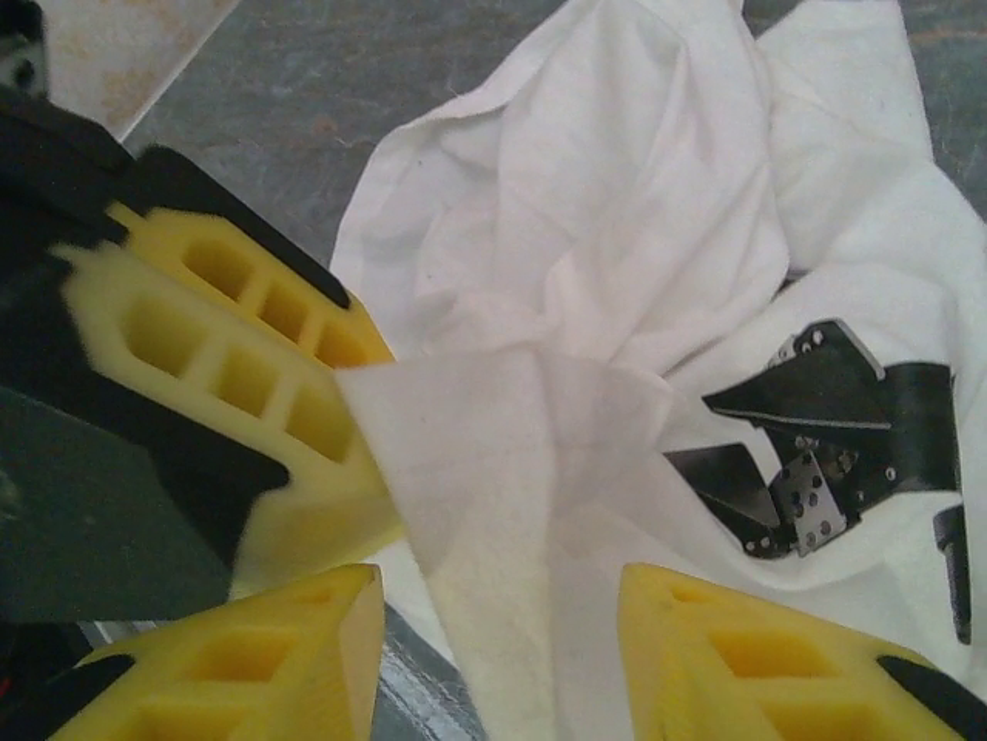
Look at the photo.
[request] To set a cup down right next to the black perforated metal bracket seen at <818, 440>, which side of the image should it go on, left or right?
[reply] Right
[request] Sliding the camera sideways to get the black perforated metal bracket seen at <818, 440> out of the shot quickest, which way should it move, right or left?
[reply] Left
